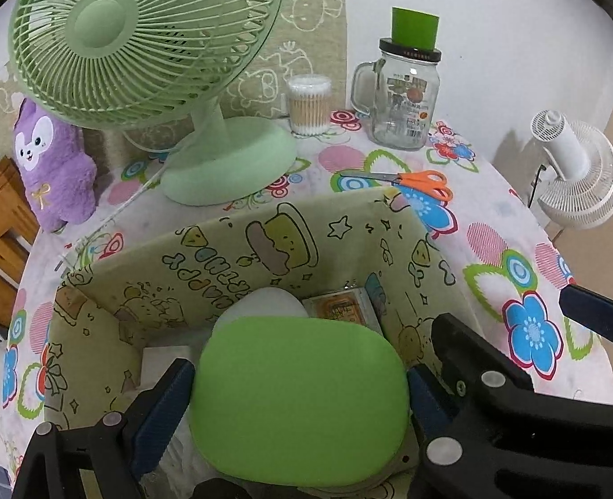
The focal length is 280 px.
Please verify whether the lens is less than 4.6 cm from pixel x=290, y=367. no
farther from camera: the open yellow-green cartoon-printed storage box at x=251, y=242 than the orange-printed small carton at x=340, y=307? no
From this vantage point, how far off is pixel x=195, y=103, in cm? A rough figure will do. Depth: 18 cm.
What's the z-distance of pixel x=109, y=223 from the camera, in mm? Around 275 mm.
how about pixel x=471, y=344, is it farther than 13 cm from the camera no
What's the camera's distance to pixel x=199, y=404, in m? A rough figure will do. Estimated at 0.09 m.
